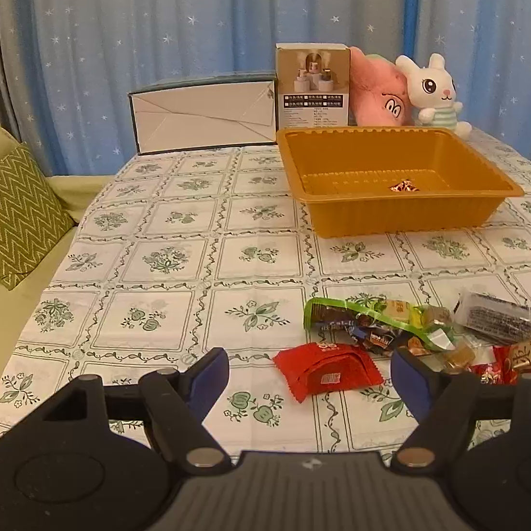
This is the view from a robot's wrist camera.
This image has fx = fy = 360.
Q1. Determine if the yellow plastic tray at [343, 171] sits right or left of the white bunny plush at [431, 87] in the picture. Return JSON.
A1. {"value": "left"}

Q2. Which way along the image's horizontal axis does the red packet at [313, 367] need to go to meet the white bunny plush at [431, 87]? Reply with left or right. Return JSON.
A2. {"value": "right"}

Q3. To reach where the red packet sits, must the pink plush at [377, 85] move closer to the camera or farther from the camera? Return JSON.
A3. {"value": "closer"}

